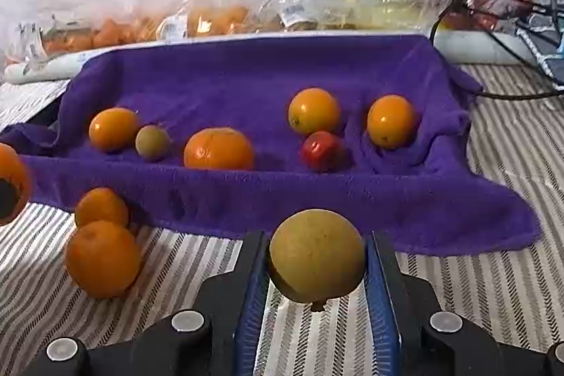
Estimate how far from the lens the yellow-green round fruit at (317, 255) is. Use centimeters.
10.3
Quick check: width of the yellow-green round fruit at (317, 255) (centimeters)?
2.6
